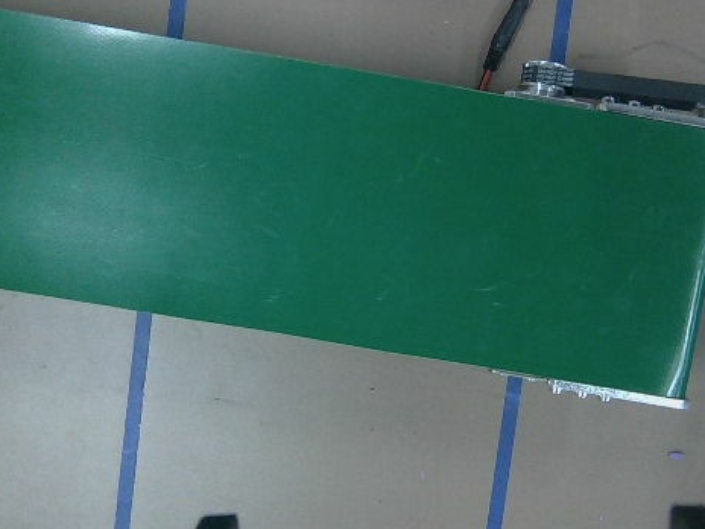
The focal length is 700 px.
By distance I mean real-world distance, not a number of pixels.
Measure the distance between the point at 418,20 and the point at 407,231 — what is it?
148mm

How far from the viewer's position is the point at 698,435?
1.490ft

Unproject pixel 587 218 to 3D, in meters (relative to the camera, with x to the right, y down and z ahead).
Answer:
(0.131, -0.026, 0.383)

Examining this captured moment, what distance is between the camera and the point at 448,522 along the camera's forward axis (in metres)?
0.466

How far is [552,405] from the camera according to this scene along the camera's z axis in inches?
17.99

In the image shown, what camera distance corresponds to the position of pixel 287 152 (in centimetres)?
39.0

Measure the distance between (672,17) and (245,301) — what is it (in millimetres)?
322

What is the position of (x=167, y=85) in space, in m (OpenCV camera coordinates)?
(-0.100, -0.098, 0.391)

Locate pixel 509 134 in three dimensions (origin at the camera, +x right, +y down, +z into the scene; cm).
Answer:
(8.6, -7.2, 38.1)

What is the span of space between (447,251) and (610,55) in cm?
17.7

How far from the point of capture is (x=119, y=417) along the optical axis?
472 millimetres

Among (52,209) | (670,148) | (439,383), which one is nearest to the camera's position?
(670,148)

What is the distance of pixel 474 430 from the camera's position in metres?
0.461

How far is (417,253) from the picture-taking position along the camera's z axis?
391mm

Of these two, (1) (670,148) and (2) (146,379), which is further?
(2) (146,379)

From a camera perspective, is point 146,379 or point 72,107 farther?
point 146,379

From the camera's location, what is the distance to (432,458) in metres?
0.463

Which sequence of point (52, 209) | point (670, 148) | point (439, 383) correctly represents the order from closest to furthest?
point (670, 148) → point (52, 209) → point (439, 383)

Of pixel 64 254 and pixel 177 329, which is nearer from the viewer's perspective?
pixel 64 254

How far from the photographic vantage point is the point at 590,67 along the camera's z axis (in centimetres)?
44.0

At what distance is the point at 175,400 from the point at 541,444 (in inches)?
9.56

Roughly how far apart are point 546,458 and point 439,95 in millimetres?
249

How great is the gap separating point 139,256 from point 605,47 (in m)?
0.313
